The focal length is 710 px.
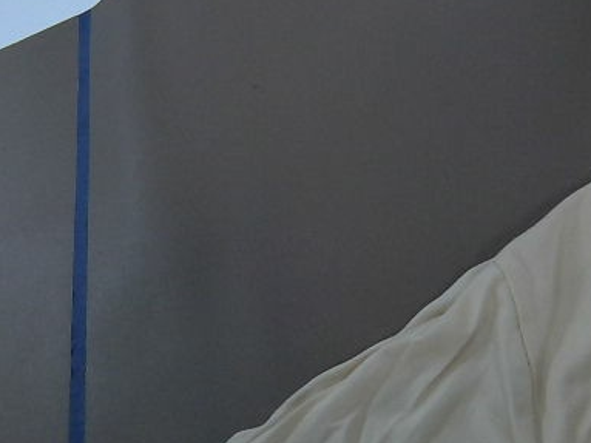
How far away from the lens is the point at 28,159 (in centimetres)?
46.5

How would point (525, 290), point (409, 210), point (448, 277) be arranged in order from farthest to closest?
point (409, 210)
point (448, 277)
point (525, 290)

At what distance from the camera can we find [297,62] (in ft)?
1.335

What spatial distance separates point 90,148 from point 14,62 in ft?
0.387

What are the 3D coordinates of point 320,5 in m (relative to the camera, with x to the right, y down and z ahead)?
(0.014, -0.123, 0.417)

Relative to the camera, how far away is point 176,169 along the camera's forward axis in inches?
16.16

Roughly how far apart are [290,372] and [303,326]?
23 mm

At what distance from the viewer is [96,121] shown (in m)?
0.454

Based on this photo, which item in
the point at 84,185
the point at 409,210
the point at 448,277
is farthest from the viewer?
the point at 84,185

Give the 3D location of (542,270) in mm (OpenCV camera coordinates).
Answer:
(103, 21, 296)

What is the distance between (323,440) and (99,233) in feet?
0.614

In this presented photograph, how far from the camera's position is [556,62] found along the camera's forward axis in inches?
13.47

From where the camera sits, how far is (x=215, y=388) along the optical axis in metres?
0.343

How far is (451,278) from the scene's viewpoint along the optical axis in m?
0.319

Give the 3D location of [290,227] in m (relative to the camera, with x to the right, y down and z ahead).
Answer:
(-0.002, 0.003, 0.363)

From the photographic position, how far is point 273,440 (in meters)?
0.316

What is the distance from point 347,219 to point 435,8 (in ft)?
0.408

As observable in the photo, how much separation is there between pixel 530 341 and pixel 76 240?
26.3cm

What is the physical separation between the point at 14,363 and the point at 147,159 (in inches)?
5.47

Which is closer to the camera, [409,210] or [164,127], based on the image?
[409,210]

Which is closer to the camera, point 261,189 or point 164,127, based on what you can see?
point 261,189

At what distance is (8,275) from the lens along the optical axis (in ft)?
1.410

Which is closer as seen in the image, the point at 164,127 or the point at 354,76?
the point at 354,76
